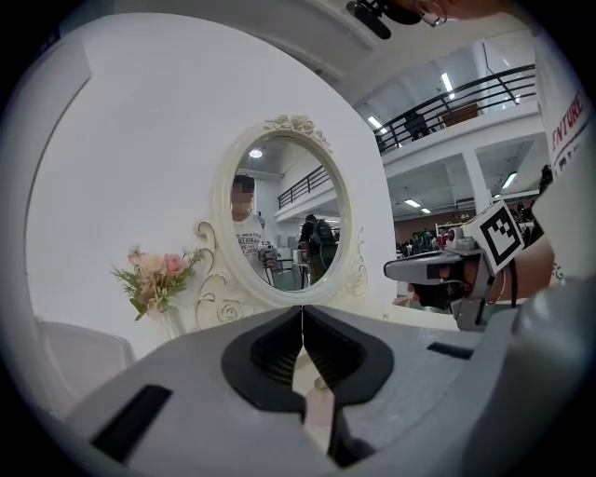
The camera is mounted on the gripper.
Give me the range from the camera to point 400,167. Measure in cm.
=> Around 230.1 cm.
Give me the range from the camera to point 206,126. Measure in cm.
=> Around 31.1 cm.
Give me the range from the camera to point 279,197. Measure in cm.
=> Around 47.1 cm.
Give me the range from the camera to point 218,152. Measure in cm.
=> Around 32.6 cm.
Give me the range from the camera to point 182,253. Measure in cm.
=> Around 25.5 cm.
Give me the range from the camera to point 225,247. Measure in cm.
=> Around 32.2 cm.
